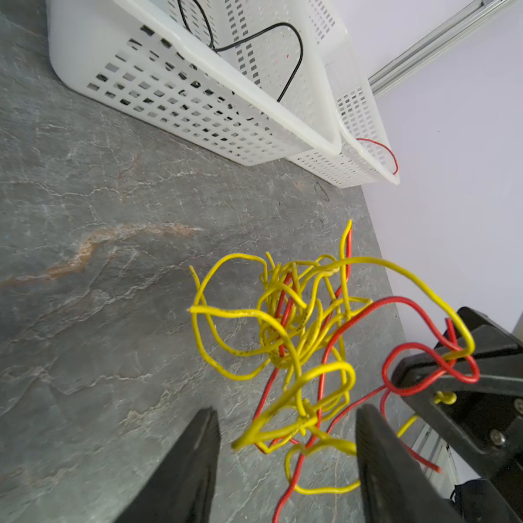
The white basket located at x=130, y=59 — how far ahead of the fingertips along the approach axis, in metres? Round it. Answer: 0.14 m.
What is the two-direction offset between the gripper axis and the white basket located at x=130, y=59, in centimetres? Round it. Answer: Left: 9 cm / up: 11 cm.
